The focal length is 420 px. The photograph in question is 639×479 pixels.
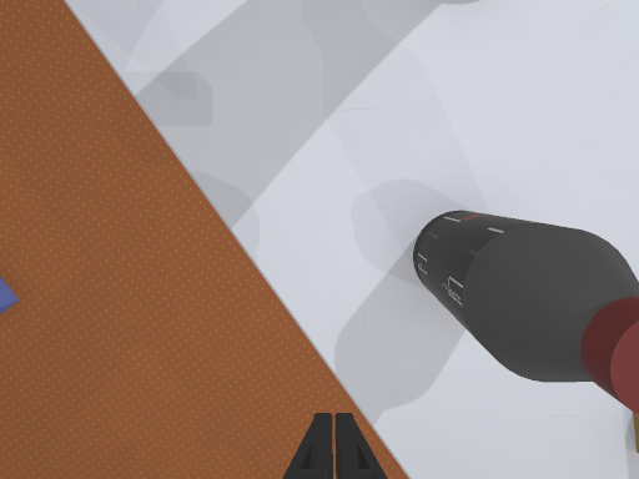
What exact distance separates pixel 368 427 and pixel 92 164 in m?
1.14

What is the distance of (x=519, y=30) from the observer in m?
0.27

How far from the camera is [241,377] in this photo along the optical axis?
1.28 metres

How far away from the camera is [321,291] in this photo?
29.0 cm

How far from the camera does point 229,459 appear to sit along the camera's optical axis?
51.90 inches

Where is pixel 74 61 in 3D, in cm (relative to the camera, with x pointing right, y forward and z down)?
(-69.1, 118.4, -50.1)

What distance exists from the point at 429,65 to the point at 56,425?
5.074 ft

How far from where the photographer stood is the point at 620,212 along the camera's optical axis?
0.28m

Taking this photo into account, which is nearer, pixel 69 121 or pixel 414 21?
pixel 414 21

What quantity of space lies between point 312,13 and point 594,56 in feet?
0.60

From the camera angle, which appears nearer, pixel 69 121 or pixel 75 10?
pixel 75 10

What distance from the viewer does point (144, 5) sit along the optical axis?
0.27 metres

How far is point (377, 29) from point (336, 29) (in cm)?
2.6

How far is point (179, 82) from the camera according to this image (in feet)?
0.91

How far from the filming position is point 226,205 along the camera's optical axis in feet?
0.94

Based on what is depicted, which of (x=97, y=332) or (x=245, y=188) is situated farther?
(x=97, y=332)

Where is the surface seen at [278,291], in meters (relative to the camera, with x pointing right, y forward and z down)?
(-0.028, 0.291, 0.036)
